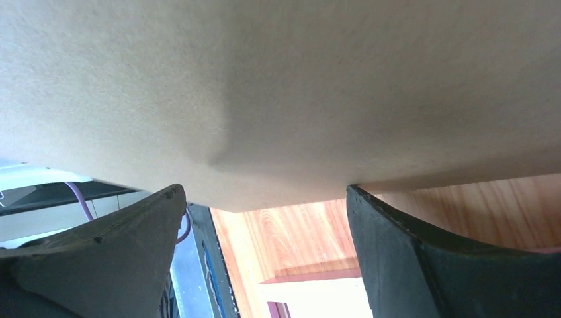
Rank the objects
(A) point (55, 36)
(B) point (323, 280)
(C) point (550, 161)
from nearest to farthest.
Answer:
(A) point (55, 36)
(C) point (550, 161)
(B) point (323, 280)

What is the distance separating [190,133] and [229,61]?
0.156 feet

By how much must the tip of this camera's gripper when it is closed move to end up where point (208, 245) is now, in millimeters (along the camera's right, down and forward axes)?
(-108, 126, 313)

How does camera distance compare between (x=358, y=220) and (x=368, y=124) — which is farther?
(x=358, y=220)

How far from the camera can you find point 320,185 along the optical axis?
15.6 centimetres

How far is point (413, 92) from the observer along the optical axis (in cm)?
8.1

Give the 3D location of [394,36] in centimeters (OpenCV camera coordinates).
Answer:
(2.6, -2.7, 6.4)

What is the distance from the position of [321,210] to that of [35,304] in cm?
16.2

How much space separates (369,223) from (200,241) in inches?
17.02

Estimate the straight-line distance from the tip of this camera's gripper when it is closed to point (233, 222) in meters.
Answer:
0.22

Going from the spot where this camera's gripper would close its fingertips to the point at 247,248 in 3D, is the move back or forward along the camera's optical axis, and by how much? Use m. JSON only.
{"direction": "forward", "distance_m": 0.175}

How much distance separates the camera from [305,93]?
85 millimetres

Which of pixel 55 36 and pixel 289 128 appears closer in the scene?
pixel 55 36

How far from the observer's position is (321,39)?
6.6 cm

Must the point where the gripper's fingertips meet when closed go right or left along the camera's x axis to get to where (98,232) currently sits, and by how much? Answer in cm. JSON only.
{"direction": "left", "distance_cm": 4.7}

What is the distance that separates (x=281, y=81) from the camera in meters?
0.08

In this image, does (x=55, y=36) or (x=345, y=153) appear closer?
(x=55, y=36)

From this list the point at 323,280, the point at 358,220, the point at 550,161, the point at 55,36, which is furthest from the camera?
the point at 323,280

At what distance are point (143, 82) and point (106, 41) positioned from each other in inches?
0.65

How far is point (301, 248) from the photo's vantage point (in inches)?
8.97

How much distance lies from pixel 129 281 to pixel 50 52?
0.237 ft

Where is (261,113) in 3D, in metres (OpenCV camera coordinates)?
(-0.005, -0.015, 0.098)

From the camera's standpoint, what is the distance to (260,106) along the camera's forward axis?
94 mm

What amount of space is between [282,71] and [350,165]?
67 millimetres

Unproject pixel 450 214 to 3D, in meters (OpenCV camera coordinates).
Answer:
(0.075, 0.025, 0.123)

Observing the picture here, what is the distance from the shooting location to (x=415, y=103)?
0.280 feet

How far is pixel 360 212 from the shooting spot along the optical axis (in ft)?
0.42
